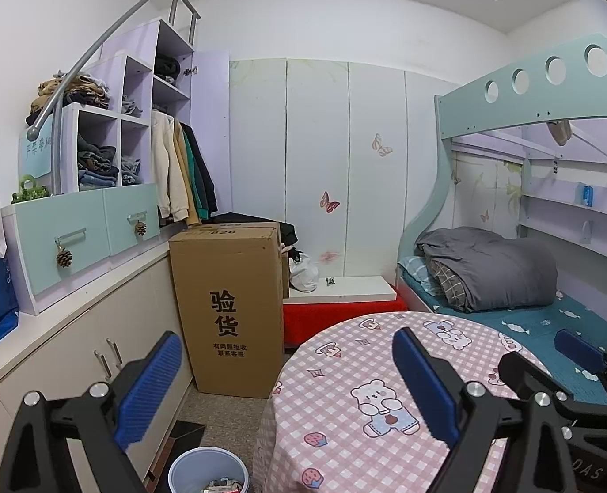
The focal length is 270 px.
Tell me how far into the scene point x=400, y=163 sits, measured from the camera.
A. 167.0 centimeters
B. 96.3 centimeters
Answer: A. 167.0 centimeters
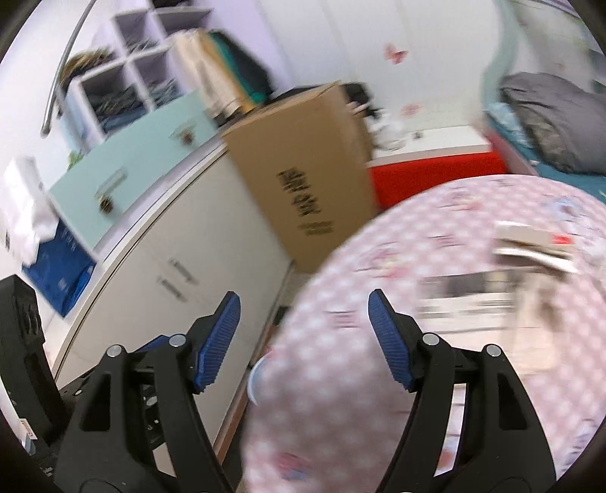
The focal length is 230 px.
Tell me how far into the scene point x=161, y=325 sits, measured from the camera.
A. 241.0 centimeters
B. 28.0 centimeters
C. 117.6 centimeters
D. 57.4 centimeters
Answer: D. 57.4 centimeters
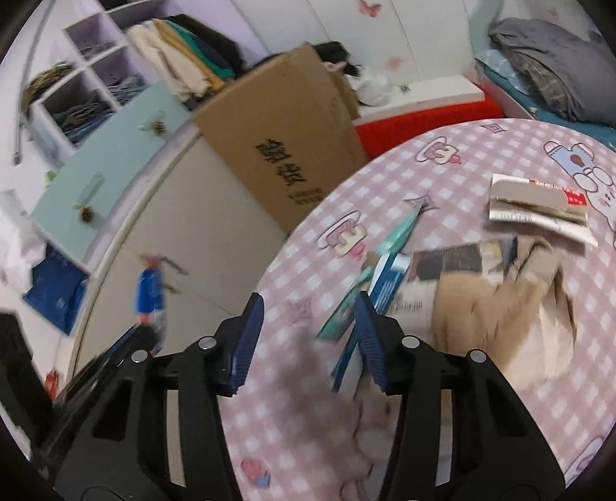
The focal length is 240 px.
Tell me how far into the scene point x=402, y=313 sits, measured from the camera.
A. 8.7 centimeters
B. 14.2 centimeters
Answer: B. 14.2 centimeters
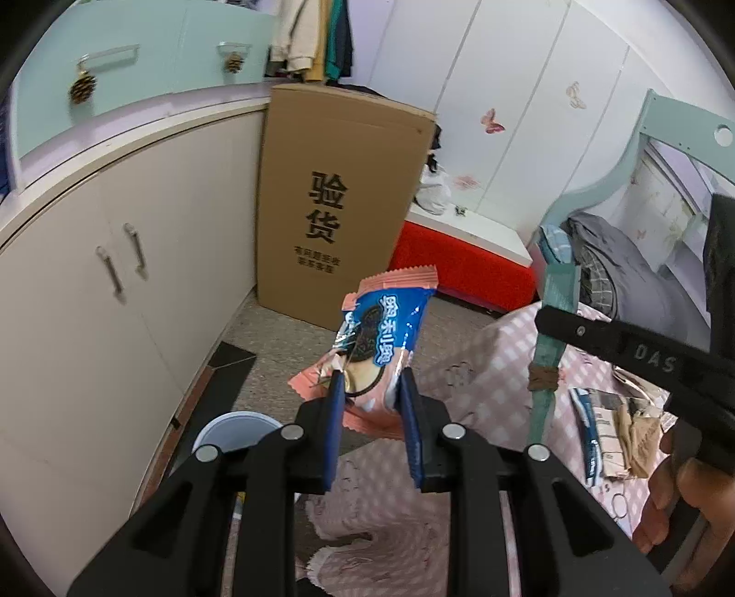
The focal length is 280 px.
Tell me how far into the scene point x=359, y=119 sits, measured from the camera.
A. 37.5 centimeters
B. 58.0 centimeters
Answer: B. 58.0 centimeters
